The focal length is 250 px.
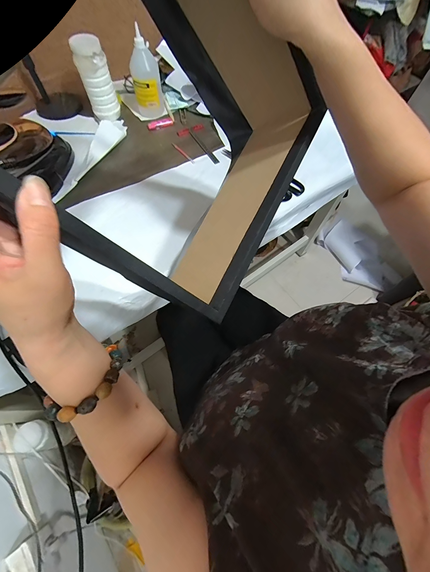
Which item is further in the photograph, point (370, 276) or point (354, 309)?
point (370, 276)

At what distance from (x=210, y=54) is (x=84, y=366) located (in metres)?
0.431

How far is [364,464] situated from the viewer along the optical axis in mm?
156

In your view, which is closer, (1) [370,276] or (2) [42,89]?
(2) [42,89]

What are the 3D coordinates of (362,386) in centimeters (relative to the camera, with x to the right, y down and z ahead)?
(10.7, 7.3, 18.1)

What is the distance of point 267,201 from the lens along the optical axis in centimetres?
32.5

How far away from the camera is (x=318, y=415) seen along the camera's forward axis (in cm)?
20.0

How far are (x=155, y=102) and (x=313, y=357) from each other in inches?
32.00

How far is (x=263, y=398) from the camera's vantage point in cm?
25.5

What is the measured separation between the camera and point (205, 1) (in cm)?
29.7

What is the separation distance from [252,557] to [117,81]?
1.147 m

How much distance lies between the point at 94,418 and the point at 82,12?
3.353 ft

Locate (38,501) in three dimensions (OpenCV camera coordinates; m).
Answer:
(-0.463, 0.569, 0.659)

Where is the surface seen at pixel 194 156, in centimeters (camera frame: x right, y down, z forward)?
(-5.6, -35.8, 69.2)

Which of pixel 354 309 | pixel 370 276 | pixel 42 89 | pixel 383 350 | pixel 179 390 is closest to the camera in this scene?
pixel 383 350

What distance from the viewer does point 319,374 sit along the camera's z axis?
228 millimetres

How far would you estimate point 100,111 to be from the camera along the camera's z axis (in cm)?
72.2

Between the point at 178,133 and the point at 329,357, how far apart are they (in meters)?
0.745

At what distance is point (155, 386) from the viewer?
108.2 cm

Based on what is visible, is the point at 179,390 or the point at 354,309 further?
the point at 179,390

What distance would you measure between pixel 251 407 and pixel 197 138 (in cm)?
73.8

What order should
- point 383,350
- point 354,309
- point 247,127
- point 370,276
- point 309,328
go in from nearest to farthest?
point 383,350 < point 354,309 < point 309,328 < point 247,127 < point 370,276

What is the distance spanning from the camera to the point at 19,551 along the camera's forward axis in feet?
1.655
